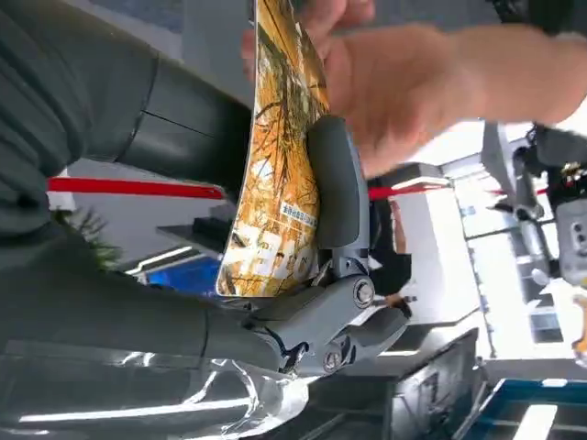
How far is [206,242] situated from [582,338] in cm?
141.0

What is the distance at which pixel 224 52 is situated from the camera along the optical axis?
1.32 meters

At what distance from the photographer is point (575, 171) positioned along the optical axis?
153.7cm

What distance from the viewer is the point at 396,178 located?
5496 mm

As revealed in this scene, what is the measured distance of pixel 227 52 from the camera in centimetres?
133.1

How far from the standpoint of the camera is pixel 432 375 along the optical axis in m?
2.55

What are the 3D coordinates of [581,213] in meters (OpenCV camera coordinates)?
(1.093, -0.027, 1.417)

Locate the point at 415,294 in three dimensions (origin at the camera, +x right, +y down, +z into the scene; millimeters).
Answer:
(1525, 936, 4856)

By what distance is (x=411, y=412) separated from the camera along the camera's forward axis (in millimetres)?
2344

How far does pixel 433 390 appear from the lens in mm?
2557

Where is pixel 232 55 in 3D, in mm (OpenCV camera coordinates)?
(-201, -551, 1347)

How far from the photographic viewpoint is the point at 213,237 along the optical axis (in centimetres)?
114.0

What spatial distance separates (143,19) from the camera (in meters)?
1.64
